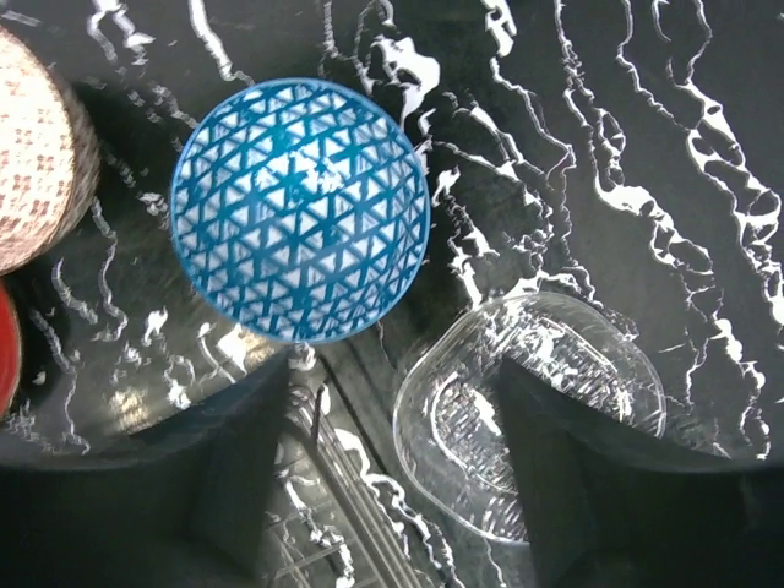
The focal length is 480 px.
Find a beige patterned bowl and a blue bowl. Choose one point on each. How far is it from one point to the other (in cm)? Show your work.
Beige patterned bowl: pixel (50, 162), depth ≈ 20.6 cm
Blue bowl: pixel (267, 260), depth ≈ 22.5 cm
Offset in the image plane ≈ 9.9 cm
Depth offset = 22.5 − 20.6 = 1.9 cm
Distance = √(offset in the image plane² + depth offset²) = √(9.9² + 1.9²) = 10.1 cm
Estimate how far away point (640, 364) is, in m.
0.288
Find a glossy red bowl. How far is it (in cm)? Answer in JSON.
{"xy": [9, 324], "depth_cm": 26.5}
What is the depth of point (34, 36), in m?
0.257
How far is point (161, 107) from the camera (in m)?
0.263
